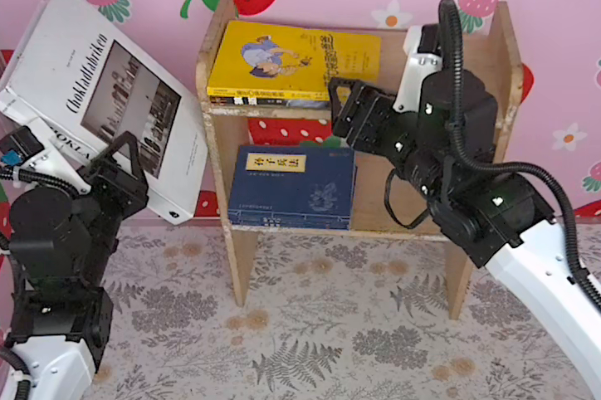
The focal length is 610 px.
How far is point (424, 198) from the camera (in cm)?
60.4
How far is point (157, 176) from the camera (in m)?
0.745
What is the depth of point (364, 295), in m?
1.127
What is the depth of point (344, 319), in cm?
109.6
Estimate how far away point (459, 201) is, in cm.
56.1
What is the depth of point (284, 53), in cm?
80.1
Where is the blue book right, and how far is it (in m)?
(271, 187), 0.931 m
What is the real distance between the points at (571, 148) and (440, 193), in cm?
70.8
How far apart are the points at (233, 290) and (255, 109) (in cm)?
39.6
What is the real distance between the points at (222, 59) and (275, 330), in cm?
47.8
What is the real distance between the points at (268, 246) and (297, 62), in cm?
48.3
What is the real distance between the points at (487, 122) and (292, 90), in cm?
29.7
